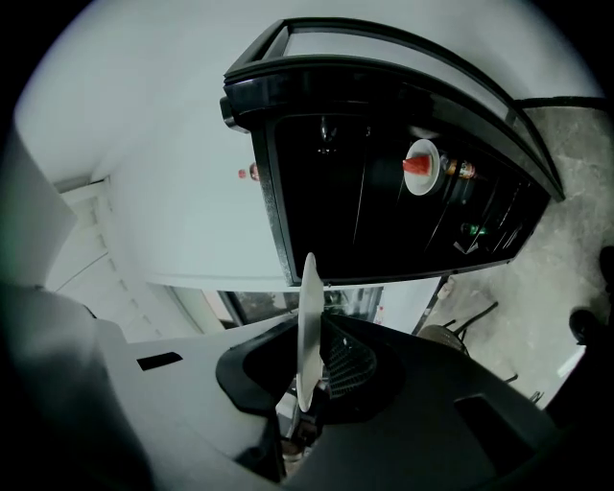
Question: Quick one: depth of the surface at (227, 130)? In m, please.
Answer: 0.420 metres.

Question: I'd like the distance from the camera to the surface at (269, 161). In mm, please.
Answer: 177 millimetres.

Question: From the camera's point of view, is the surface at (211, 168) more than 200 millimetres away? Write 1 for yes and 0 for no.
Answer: 1

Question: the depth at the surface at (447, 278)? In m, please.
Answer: 0.811 metres.

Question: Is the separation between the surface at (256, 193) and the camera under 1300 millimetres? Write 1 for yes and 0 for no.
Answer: 1

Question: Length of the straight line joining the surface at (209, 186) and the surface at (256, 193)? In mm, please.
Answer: 222 millimetres.

